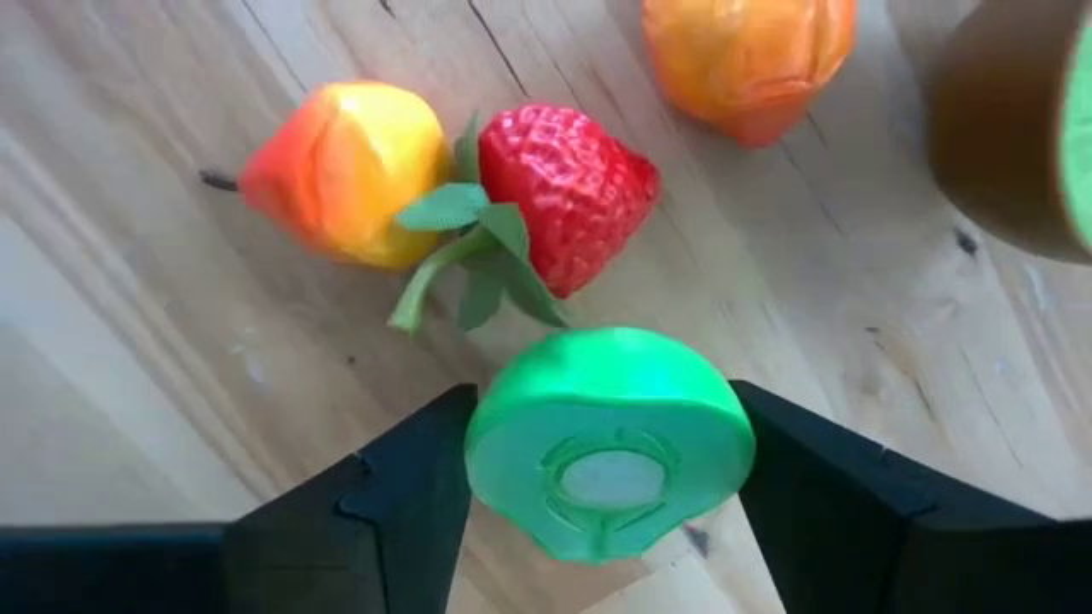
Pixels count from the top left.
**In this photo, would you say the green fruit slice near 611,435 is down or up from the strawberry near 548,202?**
down

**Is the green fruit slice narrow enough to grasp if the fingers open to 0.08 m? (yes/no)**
yes

